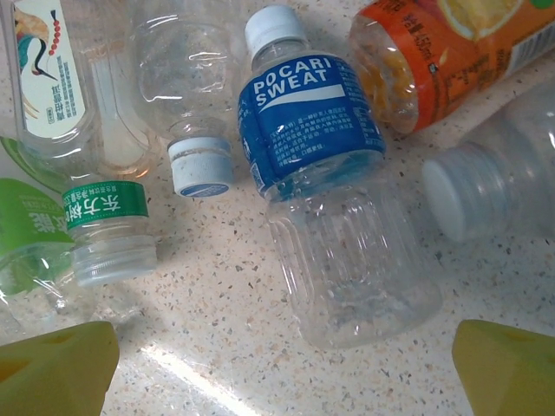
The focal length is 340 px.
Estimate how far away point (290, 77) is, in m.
0.14
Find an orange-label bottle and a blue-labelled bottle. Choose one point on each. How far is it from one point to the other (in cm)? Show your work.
Orange-label bottle: at (460, 45), depth ≈ 13.5 cm
Blue-labelled bottle: at (315, 147), depth ≈ 13.3 cm
Gap in the image plane ≈ 7.2 cm
Depth gap = 13.5 − 13.3 = 0.2 cm
Straight-line distance = √(gap in the image plane² + depth gap²) = √(7.2² + 0.2²) = 7.2 cm
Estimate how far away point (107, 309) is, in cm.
20.6
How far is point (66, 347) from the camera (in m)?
0.07
